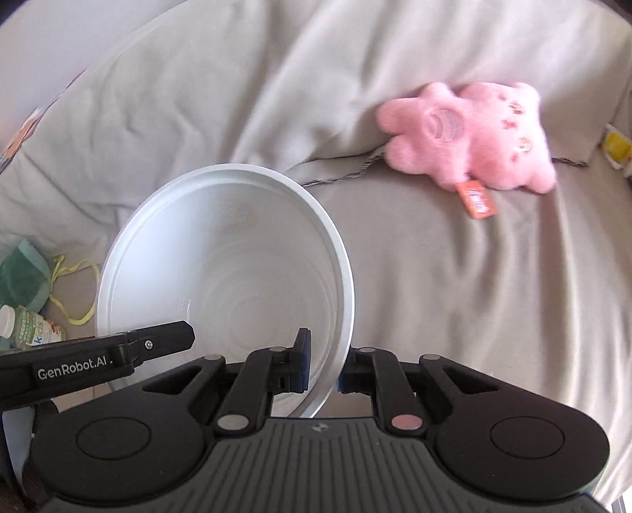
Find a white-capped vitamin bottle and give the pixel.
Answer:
(28, 329)

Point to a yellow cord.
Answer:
[81, 321]

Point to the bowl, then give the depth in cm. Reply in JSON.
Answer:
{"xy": [221, 276], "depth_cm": 16.0}

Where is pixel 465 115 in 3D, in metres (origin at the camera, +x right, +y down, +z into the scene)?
(0.164, -0.170, 0.273)

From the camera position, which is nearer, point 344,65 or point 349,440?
point 349,440

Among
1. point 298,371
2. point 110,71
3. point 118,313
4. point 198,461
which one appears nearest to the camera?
point 198,461

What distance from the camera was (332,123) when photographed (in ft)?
1.126

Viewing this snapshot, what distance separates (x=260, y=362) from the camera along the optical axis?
86 mm

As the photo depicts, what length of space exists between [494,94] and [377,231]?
0.727 ft

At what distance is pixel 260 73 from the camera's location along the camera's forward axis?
0.291 meters

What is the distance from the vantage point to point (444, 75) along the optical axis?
0.279 metres

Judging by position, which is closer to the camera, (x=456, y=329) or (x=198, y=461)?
(x=198, y=461)

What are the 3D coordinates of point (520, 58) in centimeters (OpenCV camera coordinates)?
(28.6, -29.8, 26.7)

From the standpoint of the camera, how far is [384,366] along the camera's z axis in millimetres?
86

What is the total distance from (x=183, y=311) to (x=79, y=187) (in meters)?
0.429

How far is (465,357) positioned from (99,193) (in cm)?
57.1

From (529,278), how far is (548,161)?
178 millimetres

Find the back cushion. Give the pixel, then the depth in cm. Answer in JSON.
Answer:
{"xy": [236, 98], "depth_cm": 31.5}

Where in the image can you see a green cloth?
(21,272)

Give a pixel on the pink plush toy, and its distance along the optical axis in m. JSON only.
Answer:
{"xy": [474, 138], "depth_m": 0.285}

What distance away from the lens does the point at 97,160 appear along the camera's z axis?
34.4cm

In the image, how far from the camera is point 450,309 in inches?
10.24

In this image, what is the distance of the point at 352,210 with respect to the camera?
1.084 feet
